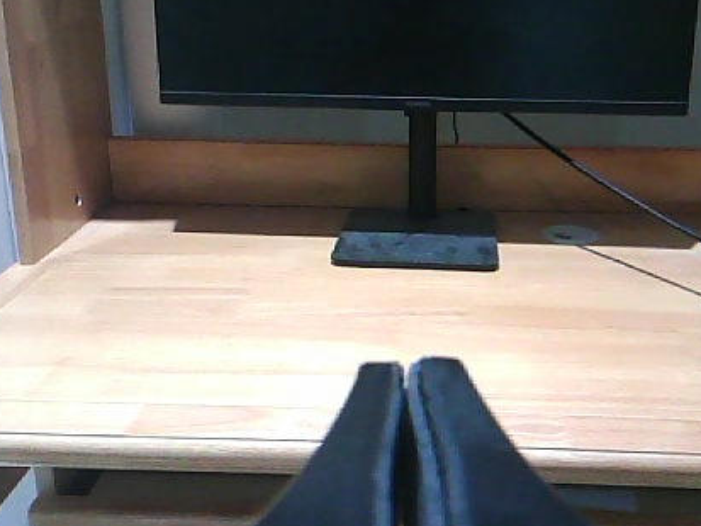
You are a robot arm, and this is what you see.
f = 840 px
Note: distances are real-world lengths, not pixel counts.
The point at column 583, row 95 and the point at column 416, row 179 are 0.226 m apart.
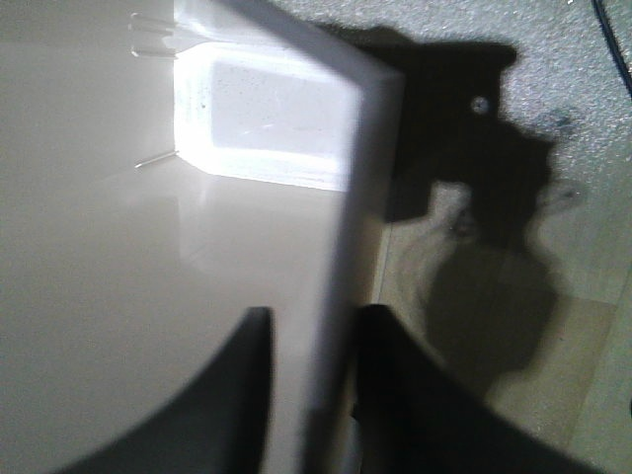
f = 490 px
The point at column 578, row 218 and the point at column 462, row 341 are 0.212 m apart.
